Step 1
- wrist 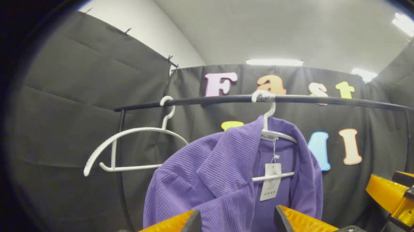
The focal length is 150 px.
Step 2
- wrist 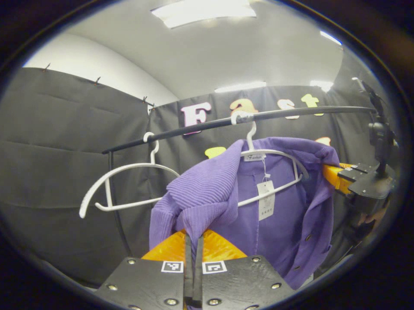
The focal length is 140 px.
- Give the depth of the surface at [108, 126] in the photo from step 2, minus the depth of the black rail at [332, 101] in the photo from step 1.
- 0.620 m.
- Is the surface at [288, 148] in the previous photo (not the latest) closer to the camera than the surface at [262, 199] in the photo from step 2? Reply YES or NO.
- NO.
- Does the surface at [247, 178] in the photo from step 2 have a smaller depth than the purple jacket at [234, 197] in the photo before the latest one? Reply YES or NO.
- NO.
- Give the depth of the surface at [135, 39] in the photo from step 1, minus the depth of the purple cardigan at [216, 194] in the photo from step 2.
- 0.927 m.
